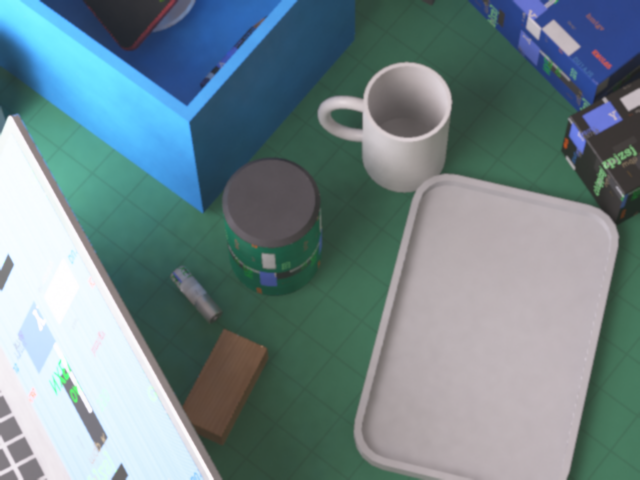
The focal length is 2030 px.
the mug at <402, 114> further than 1 m from cam
Write 1 for yes and 0 for no. -> 1
I want to know how far the can at <273, 225> is from the camera. -> Approx. 1.51 m.
If I'm looking through this camera, how far away is the tray at <486, 334>? -> Approx. 1.59 m.
How far from the camera would you say point <27, 353> is? -> Approx. 1.54 m.
